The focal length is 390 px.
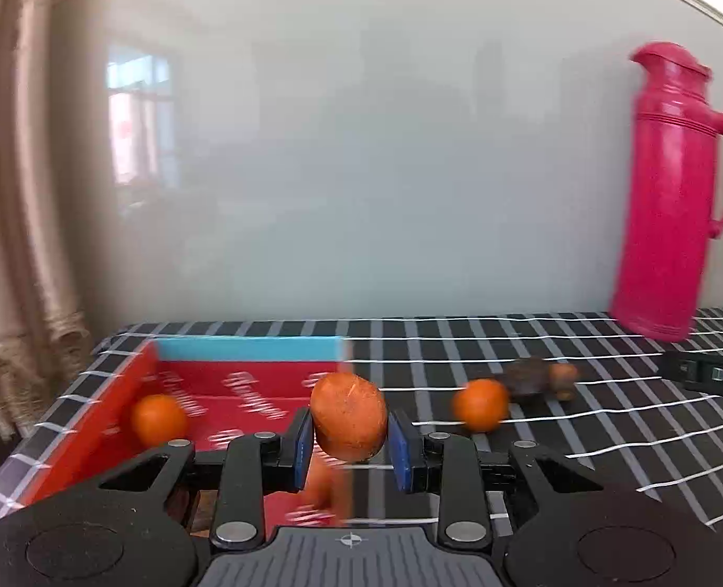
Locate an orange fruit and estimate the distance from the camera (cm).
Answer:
[348,417], 12.3 cm

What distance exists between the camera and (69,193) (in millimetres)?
443

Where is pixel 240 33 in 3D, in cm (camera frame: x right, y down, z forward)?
(-14.3, -32.2, 38.5)

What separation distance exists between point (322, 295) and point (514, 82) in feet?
1.20

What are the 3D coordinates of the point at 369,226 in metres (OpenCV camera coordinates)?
(0.010, -0.081, 0.469)

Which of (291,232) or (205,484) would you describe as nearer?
(205,484)

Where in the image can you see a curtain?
(1, 225)

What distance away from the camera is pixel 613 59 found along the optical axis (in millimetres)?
380

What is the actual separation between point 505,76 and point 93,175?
55.6 centimetres

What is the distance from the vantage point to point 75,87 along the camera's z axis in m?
0.39

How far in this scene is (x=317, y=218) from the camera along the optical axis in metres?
0.47

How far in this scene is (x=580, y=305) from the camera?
49.6cm

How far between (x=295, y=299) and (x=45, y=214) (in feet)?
1.20

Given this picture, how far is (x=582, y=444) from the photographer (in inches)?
9.83

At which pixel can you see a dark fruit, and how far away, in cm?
(530, 377), 29.8 cm

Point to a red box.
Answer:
[116, 403]

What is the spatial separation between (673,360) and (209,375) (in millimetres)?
485

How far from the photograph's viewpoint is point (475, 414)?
10.34 inches

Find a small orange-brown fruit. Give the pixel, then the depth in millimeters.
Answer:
[562,377], 296 millimeters

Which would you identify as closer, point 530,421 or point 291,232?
point 530,421

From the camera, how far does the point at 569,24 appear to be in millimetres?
369

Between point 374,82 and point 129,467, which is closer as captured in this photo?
point 129,467
